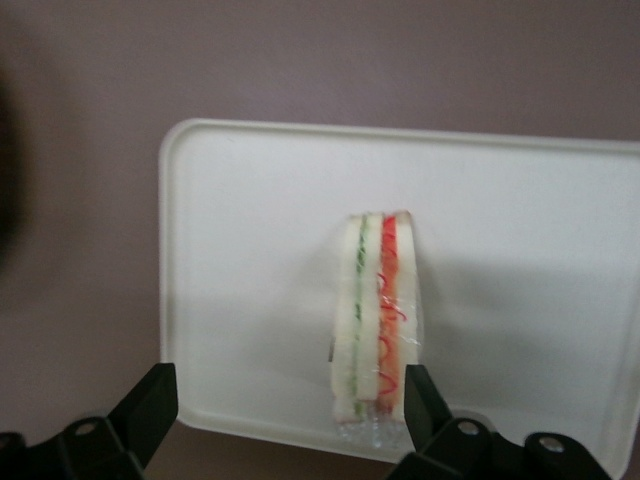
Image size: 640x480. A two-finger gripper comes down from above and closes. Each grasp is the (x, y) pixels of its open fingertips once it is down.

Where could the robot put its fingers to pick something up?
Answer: [[318, 322], [435, 340]]

